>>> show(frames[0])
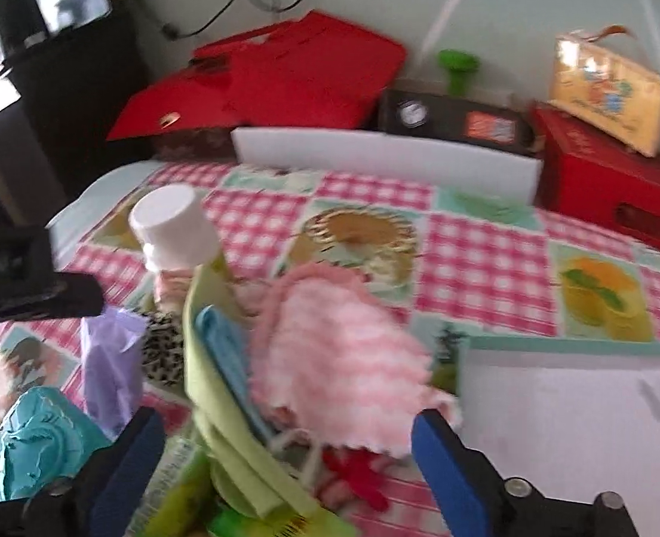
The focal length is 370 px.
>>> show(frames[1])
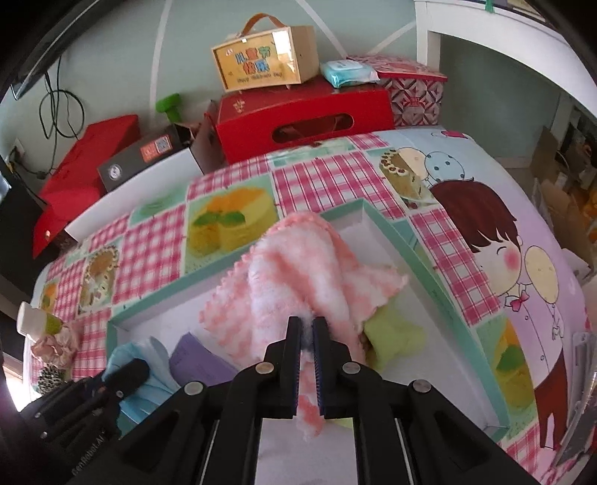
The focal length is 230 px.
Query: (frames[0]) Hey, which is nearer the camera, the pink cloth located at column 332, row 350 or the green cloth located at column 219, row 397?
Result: The green cloth.
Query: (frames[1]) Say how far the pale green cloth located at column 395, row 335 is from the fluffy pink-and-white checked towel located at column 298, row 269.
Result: 6.6 centimeters.
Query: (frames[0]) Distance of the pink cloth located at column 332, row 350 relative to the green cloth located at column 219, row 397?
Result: 8.2 centimeters.
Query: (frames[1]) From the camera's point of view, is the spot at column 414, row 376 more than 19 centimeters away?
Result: No.
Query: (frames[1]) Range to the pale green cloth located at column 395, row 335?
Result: 11.3 centimeters.
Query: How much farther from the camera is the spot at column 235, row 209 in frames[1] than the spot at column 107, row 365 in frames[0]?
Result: 6.4 centimeters.
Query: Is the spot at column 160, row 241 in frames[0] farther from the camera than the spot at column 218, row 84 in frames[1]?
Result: No.
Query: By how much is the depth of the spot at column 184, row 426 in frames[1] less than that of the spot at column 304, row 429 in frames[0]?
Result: 13.0 centimeters.
